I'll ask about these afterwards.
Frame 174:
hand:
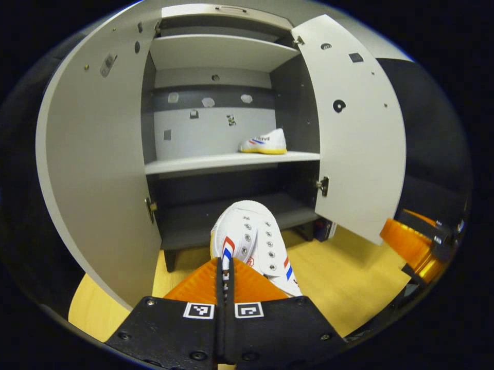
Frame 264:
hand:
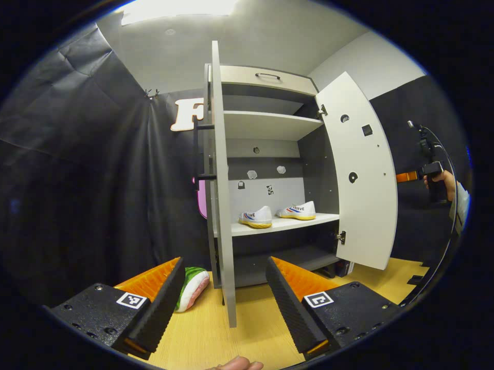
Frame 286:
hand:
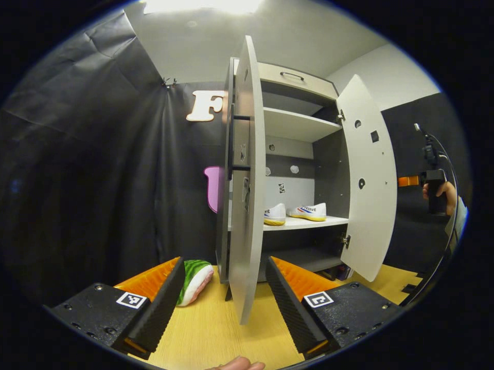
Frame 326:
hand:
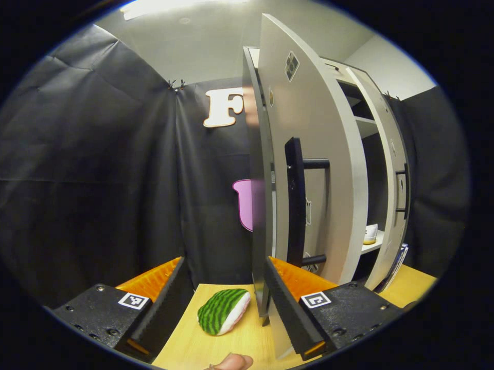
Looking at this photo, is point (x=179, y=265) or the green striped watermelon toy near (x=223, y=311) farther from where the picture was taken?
green striped watermelon toy near (x=223, y=311)
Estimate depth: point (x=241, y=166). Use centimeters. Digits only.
80.4
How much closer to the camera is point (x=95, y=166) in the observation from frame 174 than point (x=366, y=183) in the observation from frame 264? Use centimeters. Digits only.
31.6
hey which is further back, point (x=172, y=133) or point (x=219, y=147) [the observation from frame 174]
point (x=219, y=147)
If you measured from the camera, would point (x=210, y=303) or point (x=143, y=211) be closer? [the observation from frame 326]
point (x=210, y=303)
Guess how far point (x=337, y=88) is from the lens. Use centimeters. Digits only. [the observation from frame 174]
30.0
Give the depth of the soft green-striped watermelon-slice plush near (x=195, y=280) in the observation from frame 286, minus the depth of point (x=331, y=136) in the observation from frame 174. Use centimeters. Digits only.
7.1
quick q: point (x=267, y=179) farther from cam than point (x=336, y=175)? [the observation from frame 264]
yep
